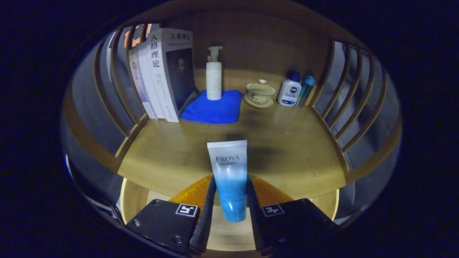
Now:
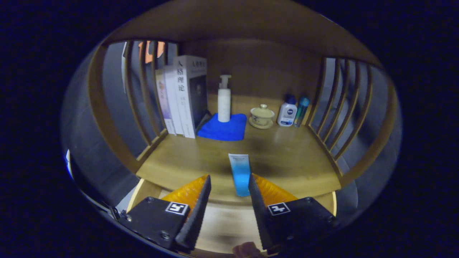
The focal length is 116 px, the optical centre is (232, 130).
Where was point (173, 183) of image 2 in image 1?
[156, 182]
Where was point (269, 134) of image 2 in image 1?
[268, 115]
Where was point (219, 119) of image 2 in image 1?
[208, 97]
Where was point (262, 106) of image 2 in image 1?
[261, 81]
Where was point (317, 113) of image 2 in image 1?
[322, 94]
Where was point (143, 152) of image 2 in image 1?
[121, 146]
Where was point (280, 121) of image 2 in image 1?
[281, 99]
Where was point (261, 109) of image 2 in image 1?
[259, 85]
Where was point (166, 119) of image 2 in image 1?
[144, 103]
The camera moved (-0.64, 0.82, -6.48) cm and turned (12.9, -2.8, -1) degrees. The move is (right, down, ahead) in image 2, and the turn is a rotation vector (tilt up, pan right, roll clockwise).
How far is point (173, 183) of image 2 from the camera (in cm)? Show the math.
Same point in image 1: (156, 182)
Lens distortion: too large to triangulate
Depth ~ 19.2 cm
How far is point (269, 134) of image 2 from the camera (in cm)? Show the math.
Same point in image 1: (268, 115)
Lens distortion: small
With the camera's turn undone = (268, 115) rotated by (-12.9, 2.8, 1) degrees = (274, 142)
Parallax in y = 142 - 134 = 8 px, too small to triangulate
Depth ~ 36.2 cm
